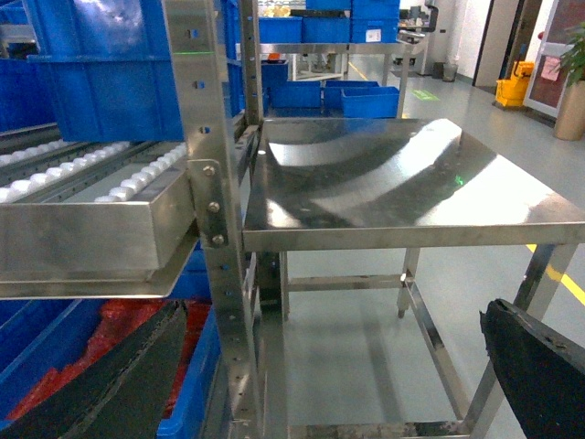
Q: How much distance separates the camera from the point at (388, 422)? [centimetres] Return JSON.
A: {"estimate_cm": 108.9}
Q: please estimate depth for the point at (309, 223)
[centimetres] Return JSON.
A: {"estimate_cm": 55.2}
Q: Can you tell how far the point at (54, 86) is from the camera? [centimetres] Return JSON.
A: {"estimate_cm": 73.4}
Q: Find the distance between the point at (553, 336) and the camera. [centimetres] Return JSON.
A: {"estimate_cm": 8.2}
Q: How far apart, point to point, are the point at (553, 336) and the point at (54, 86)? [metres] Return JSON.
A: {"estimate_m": 0.905}
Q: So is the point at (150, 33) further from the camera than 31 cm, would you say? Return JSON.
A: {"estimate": true}
